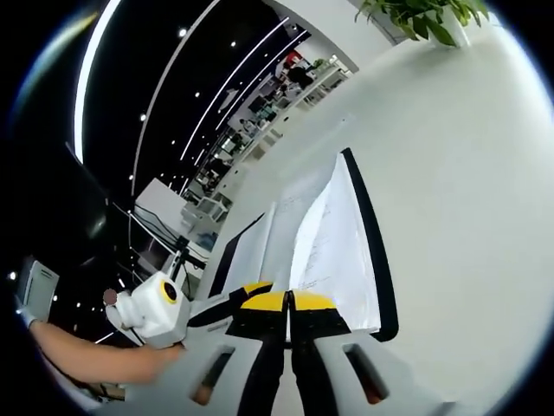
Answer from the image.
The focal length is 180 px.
the spot at x=375, y=237 depth from viewpoint:
6.8 inches
distance the spot at x=389, y=287 to the spot at x=375, y=237:
2.3 inches
the spot at x=295, y=103 camera distance:
81.9 inches
distance from camera to the spot at x=389, y=287:
5.0 inches
measured depth of the spot at x=235, y=295:
8.2 inches
the spot at x=404, y=262 depth:
5.2 inches
the spot at x=386, y=92 depth from viewpoint:
13.0 inches
